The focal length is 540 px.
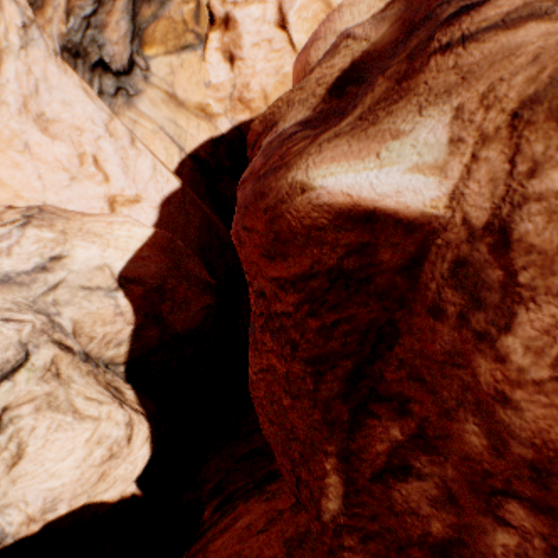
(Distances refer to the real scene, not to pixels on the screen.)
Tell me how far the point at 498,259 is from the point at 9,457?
10.4 m

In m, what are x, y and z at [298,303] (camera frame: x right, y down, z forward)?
(0.24, 0.34, 6.64)

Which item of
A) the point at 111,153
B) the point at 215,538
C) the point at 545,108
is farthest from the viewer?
the point at 111,153

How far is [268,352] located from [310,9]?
21.7m

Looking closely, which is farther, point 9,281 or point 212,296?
point 212,296

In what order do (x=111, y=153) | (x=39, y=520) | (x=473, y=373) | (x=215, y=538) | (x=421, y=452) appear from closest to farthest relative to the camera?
(x=473, y=373) → (x=421, y=452) → (x=39, y=520) → (x=215, y=538) → (x=111, y=153)

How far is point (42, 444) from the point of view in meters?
11.1

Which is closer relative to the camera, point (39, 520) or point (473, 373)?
point (473, 373)

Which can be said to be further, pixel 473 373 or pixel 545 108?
pixel 545 108

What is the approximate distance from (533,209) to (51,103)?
15942 mm

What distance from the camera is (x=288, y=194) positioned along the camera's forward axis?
19.3ft

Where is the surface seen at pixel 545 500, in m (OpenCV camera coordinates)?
(2.05, 1.71, 3.89)

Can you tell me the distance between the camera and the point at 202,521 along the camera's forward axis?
14312 mm

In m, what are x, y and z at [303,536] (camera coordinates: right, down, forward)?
(0.60, 6.34, 12.36)

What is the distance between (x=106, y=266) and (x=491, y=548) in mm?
10504

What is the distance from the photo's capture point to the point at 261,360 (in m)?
8.36

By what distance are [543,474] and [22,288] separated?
10903 mm

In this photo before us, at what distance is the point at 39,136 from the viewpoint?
16158 mm

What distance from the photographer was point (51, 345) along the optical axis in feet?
37.7

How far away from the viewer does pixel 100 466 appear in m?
11.8

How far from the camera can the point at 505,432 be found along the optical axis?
4046 millimetres

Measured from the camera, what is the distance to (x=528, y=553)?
4106 millimetres

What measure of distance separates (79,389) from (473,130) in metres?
10.1
